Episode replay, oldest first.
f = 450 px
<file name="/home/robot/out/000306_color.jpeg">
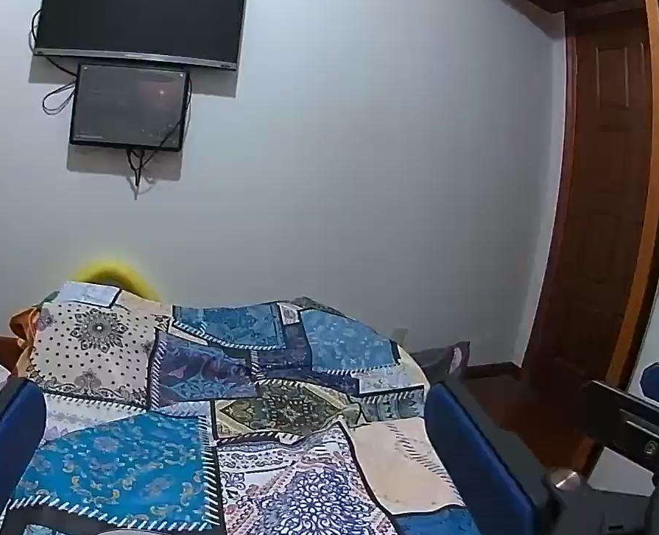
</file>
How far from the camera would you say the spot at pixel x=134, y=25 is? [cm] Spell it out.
one hundred twenty-eight centimetres
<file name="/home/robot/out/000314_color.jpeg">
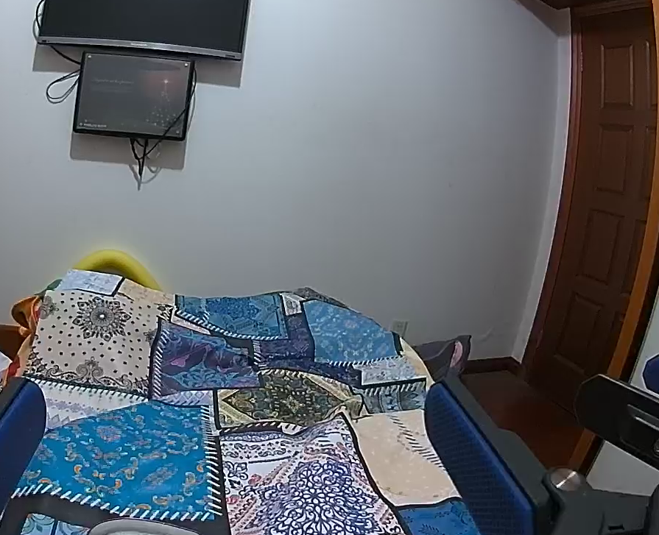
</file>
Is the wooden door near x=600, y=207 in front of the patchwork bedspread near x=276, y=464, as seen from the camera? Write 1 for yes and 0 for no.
0
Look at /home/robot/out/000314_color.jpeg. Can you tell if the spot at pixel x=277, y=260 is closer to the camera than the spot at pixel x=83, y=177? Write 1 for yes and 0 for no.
0
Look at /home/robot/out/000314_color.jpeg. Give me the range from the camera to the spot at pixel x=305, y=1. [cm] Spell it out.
one hundred fifty-four centimetres
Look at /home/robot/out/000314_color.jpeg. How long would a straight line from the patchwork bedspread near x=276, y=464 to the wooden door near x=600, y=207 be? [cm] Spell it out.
two hundred five centimetres
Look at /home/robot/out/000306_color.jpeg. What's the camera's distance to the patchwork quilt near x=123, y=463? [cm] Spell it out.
forty-four centimetres
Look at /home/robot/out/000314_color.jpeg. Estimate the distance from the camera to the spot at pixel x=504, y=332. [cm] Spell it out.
two hundred thirty-seven centimetres
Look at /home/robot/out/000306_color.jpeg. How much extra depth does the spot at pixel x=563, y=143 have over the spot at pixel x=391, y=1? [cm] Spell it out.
forty-three centimetres
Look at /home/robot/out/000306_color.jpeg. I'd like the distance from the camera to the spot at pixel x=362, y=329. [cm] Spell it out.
one hundred six centimetres
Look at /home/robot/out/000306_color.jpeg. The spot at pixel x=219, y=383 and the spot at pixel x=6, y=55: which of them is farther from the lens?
the spot at pixel x=6, y=55
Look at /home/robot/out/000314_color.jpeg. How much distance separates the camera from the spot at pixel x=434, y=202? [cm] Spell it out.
one hundred ninety-seven centimetres
